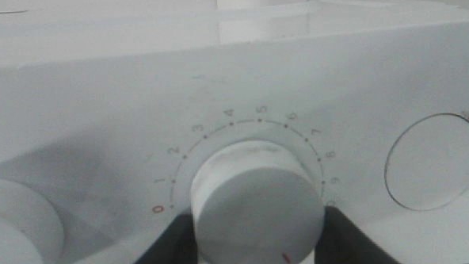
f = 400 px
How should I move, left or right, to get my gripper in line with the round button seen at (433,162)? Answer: Right!
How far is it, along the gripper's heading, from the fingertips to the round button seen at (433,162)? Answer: About 16mm along the axis.
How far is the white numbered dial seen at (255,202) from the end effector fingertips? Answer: Roughly 20mm.
